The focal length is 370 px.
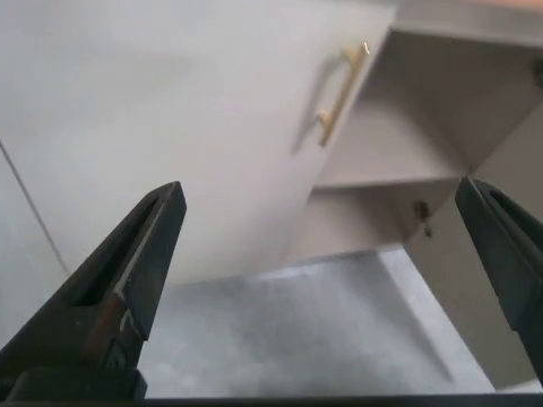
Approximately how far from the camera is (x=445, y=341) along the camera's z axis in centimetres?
96.9

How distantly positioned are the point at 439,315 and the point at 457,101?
596 mm

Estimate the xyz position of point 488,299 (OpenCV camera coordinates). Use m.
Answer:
(0.468, 0.207, 0.761)

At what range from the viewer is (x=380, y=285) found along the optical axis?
102.6 centimetres

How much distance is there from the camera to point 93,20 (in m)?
0.309

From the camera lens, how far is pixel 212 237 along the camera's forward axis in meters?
0.672

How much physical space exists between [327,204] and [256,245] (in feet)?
0.941

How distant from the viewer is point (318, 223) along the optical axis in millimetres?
922

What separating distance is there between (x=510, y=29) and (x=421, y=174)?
0.336 m

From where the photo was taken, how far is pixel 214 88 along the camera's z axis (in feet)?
1.293

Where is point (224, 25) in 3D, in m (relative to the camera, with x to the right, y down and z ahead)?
(-0.042, -0.162, 0.339)

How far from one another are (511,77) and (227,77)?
1.855ft

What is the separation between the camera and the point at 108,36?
1.054 feet

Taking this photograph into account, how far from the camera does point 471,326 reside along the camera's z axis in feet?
2.692

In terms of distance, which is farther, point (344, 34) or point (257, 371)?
point (257, 371)

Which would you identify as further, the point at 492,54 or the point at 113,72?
the point at 492,54

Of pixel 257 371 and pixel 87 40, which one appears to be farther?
pixel 257 371

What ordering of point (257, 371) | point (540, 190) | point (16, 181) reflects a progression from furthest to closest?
1. point (257, 371)
2. point (540, 190)
3. point (16, 181)

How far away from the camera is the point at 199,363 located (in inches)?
32.02

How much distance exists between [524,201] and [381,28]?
47.8 centimetres

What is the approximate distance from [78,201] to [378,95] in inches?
25.28

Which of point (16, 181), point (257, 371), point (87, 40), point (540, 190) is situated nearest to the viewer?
point (87, 40)

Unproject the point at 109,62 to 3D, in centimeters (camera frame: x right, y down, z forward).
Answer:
(-14.5, -12.6, 34.1)
